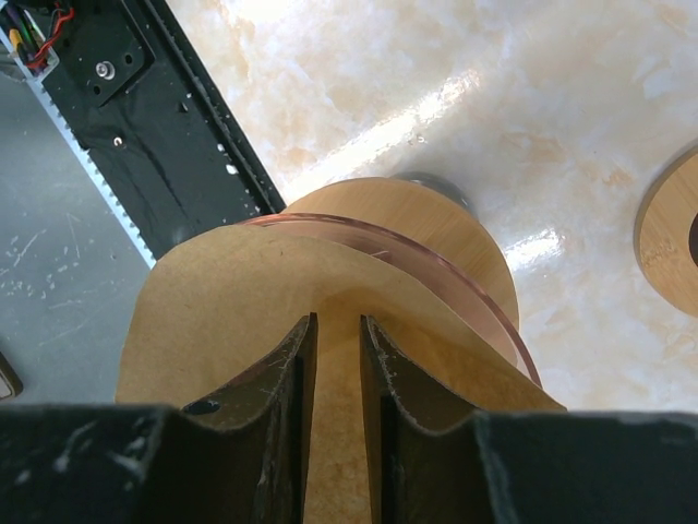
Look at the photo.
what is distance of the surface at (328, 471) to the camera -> 13.3cm.
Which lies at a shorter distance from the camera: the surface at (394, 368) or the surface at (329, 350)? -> The surface at (394, 368).
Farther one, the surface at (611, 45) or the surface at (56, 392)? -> The surface at (56, 392).
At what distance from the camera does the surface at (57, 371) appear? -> 46.5cm.
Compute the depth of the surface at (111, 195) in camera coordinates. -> 36.9cm.
